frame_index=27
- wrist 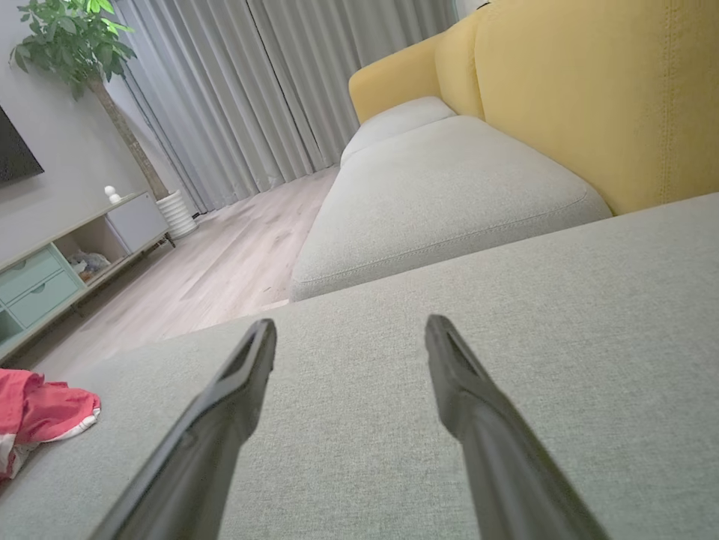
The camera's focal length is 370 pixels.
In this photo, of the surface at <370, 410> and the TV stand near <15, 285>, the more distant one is the TV stand near <15, 285>.
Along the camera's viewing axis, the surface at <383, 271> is 0.64 meters out.
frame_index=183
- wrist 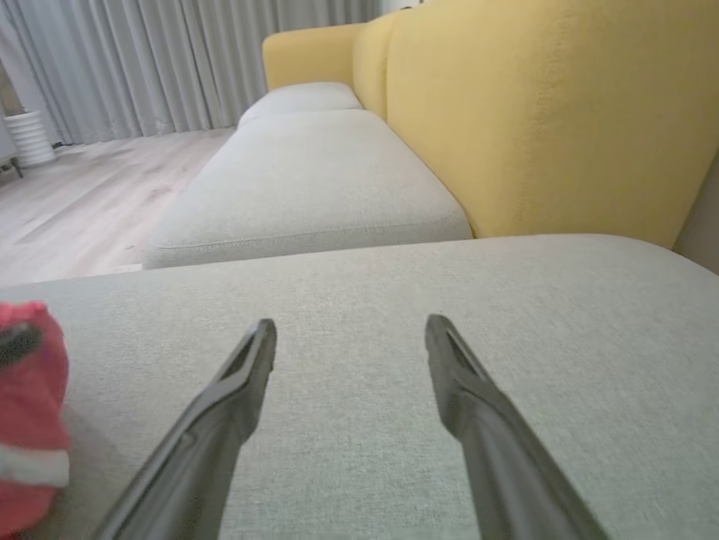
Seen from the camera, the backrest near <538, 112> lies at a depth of 0.51 meters.
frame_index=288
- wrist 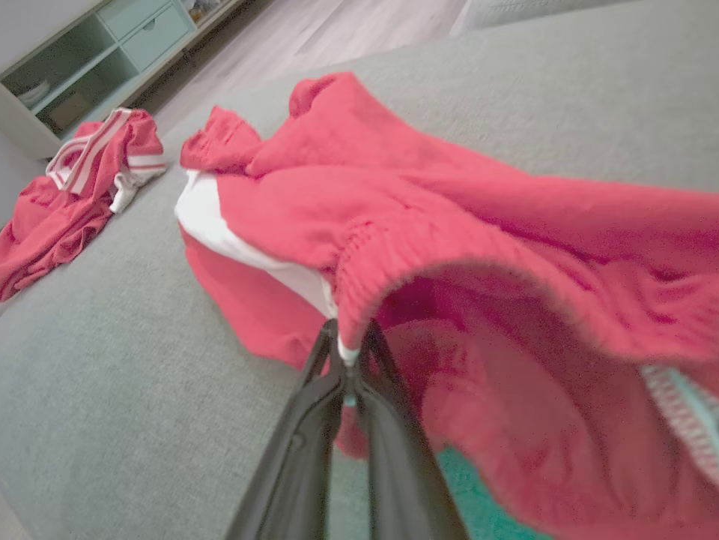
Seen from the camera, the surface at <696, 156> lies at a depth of 0.15 meters.
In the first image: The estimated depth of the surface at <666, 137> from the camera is 0.50 meters.
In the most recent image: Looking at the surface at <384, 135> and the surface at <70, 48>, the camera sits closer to the surface at <384, 135>.
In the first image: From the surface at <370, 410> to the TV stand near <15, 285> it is 2.40 meters.
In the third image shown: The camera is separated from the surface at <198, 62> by 2.30 meters.
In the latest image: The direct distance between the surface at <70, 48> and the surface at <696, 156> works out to 2.48 meters.
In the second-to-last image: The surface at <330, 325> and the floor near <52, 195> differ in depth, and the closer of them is the surface at <330, 325>.
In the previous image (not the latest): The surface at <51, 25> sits 2.99 meters from the camera.
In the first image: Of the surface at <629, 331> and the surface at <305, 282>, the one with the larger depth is the surface at <305, 282>.
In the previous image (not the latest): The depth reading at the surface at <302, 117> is 1.34 meters.
